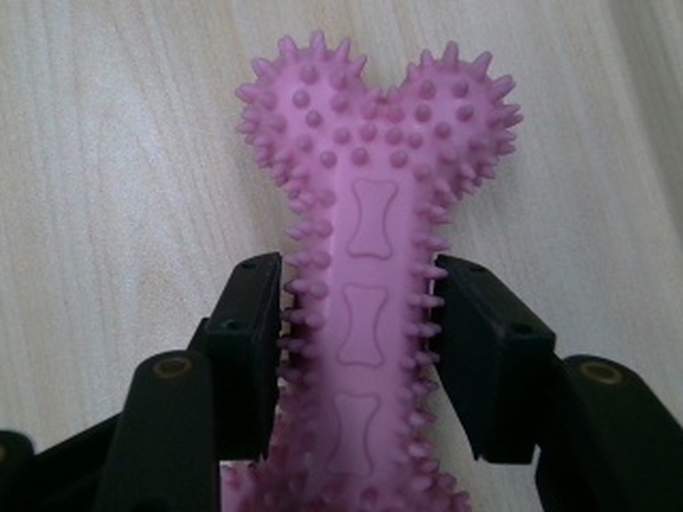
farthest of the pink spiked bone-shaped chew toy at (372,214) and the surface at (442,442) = the surface at (442,442)
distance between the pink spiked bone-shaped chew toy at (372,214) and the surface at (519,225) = 2.3 inches
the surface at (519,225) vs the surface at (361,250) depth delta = 1.7 inches
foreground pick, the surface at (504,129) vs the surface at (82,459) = the surface at (82,459)
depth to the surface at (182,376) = 2.4 inches
